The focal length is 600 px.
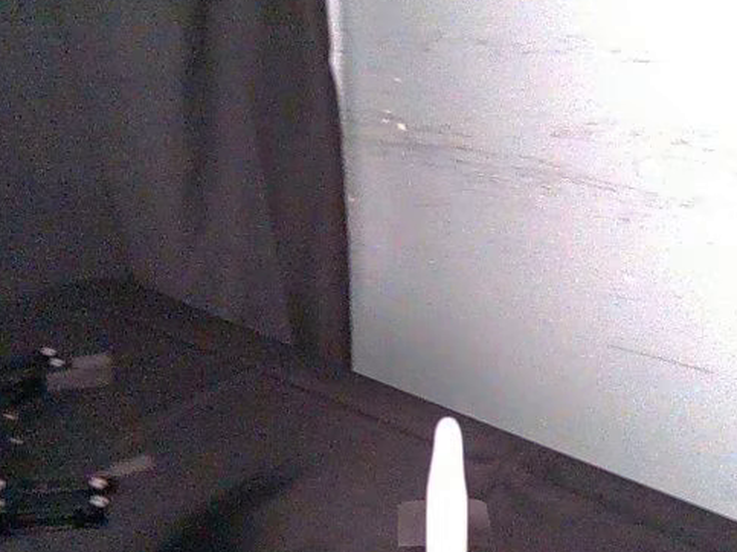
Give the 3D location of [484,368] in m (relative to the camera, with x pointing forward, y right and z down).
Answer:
(0.842, 0.165, 0.131)

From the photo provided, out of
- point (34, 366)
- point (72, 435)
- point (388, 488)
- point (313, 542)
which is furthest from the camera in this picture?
point (72, 435)

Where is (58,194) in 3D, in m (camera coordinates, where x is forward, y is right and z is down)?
(0.723, -0.362, -0.095)

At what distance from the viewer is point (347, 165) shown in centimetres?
87.7

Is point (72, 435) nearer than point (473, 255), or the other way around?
point (72, 435)

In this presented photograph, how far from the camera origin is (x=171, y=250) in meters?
0.824

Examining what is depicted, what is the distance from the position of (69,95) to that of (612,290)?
26.01 inches

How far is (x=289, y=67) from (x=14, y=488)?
624 millimetres

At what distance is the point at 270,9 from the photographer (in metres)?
0.755

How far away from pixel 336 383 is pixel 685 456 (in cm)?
45.9

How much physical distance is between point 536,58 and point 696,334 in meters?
0.358

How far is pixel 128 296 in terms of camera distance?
73.5cm

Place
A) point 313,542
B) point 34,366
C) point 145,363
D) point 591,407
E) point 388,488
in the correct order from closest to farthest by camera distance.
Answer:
1. point 34,366
2. point 313,542
3. point 388,488
4. point 145,363
5. point 591,407

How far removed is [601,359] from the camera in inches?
28.71

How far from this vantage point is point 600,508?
0.397 m

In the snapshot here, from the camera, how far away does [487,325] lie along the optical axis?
81.6 centimetres

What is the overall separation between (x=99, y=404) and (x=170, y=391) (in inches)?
2.29

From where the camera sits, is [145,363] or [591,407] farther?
[591,407]

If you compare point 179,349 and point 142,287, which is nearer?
point 179,349

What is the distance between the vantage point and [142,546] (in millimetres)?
386

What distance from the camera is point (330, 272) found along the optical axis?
2.903 ft

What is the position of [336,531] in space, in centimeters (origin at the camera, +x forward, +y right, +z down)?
(39.2, -2.1, 16.9)

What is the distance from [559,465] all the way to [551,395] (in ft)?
1.205
